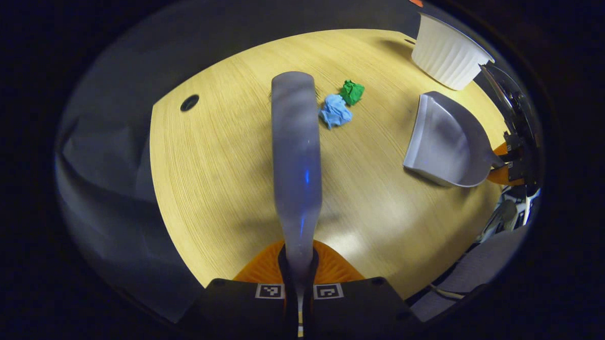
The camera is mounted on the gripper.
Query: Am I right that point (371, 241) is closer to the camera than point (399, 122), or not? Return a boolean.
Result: true
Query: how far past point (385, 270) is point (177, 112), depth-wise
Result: 3.6 inches
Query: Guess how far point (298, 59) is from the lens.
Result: 12.1 inches
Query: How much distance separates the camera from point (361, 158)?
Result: 9.7 inches
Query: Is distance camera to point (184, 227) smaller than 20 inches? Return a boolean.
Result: true
